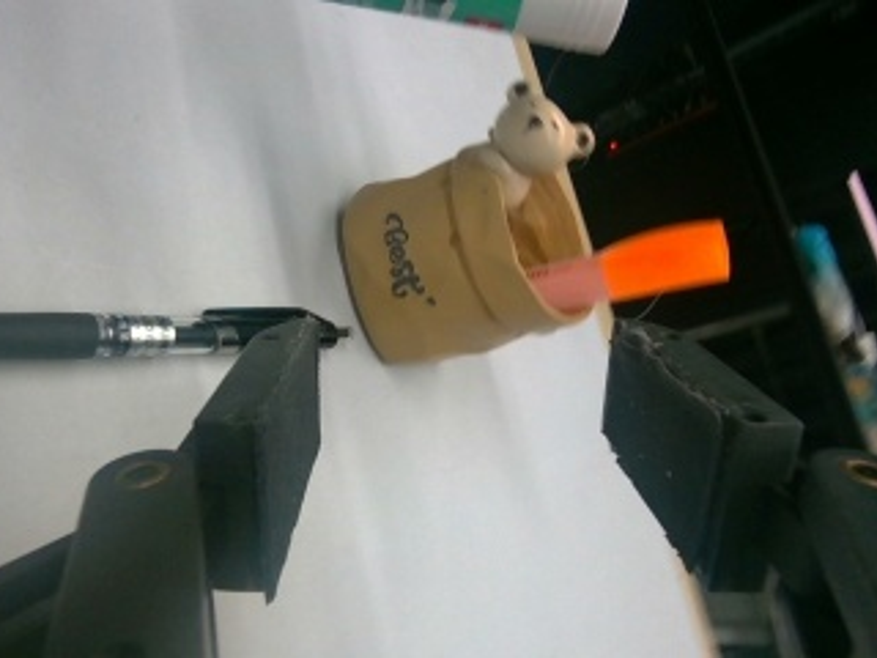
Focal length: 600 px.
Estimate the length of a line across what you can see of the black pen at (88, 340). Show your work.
Physical size ≈ 1.1 cm
Edges: (88, 315), (89, 359)
Apparent size = √((89 − 88)² + (359 − 315)²) = 44 px
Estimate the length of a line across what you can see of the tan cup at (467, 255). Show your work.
Physical size ≈ 9.8 cm
Edges: (352, 290), (578, 222)
Apparent size = √((578 − 352)² + (290 − 222)²) = 236 px
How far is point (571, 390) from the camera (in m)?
0.378
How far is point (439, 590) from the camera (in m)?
0.233
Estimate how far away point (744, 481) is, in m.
0.069
